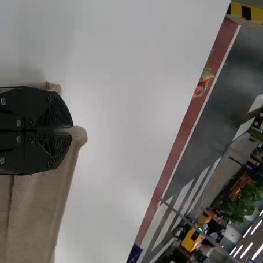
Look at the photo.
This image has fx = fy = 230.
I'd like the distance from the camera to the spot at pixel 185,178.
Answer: 456.4cm
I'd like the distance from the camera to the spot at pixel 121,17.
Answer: 29.5cm
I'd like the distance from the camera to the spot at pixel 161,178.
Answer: 339.0cm
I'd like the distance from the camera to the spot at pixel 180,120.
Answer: 60.2cm
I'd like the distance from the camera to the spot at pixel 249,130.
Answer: 806.0cm
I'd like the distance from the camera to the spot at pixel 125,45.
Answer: 32.7cm
